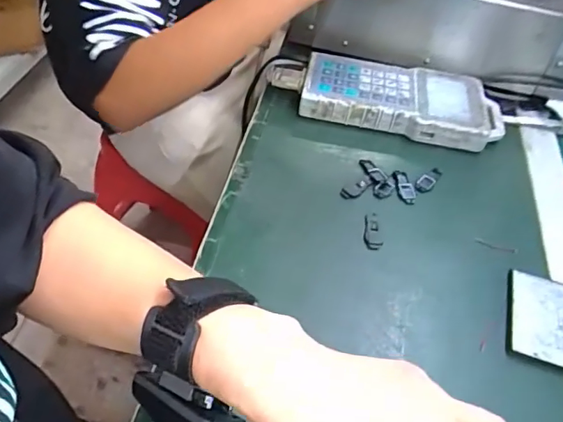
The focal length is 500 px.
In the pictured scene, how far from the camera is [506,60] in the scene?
0.592 meters

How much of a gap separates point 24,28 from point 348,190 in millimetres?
1114

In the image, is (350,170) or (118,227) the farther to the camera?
(350,170)

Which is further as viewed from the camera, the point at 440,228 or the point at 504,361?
the point at 440,228

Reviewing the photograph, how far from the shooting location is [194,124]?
2.490 feet

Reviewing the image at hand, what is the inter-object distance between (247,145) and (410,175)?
0.167 meters

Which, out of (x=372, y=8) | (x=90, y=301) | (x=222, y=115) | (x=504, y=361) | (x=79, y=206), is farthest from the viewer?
(x=222, y=115)

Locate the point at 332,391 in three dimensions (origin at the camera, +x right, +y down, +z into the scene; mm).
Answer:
(25, 88, 245)

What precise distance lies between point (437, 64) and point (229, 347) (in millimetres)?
477

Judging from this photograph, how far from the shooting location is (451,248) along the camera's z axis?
451mm

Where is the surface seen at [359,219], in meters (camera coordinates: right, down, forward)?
(0.072, 0.007, 0.462)

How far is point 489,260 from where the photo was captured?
0.444 meters

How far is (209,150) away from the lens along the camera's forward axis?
2.461 ft

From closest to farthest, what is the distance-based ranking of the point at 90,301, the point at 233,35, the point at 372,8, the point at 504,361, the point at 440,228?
the point at 90,301 < the point at 504,361 < the point at 440,228 < the point at 233,35 < the point at 372,8

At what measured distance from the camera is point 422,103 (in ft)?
1.778

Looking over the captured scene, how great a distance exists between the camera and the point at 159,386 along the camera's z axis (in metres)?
0.290

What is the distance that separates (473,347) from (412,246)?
100mm

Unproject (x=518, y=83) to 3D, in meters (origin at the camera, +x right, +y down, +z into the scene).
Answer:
(0.279, -0.151, 0.595)

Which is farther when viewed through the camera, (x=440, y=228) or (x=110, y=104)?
(x=110, y=104)

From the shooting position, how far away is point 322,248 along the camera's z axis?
443 millimetres

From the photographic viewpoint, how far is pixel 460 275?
43.3 cm

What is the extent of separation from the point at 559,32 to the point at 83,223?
52.1 cm

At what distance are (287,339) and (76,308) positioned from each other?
0.123 meters
